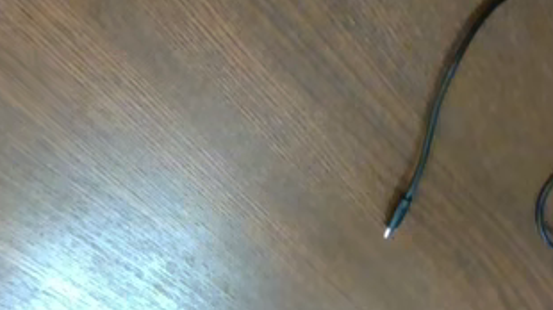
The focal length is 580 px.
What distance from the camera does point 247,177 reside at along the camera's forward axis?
0.298 metres

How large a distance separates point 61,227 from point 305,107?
0.137 m

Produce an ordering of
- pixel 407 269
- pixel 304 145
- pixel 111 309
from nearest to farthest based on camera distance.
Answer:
pixel 304 145 → pixel 111 309 → pixel 407 269

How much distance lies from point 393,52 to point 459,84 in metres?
0.043

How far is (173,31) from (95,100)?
48 mm

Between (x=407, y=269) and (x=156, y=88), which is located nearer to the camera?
(x=156, y=88)

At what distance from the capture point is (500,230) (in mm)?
369

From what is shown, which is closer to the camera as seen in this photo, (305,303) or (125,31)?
(125,31)

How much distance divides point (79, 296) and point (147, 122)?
4.56 inches

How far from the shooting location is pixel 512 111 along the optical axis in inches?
12.68

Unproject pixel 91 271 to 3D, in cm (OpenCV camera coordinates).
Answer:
(-10.0, 6.3, 30.4)

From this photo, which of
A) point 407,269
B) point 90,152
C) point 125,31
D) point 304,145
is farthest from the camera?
point 407,269

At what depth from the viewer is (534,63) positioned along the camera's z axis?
309mm

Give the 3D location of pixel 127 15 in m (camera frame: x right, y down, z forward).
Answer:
(-0.063, -0.059, 0.237)

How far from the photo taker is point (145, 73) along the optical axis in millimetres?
253

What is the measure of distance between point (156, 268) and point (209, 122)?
0.309 feet

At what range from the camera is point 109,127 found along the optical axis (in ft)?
0.860

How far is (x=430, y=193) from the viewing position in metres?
0.338

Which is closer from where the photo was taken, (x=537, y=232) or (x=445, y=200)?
(x=445, y=200)

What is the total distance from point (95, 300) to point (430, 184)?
0.644ft

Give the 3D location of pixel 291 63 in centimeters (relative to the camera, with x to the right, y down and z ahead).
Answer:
(0.6, -4.2, 27.1)

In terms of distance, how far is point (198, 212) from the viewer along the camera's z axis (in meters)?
0.302

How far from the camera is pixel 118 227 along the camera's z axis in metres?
0.293
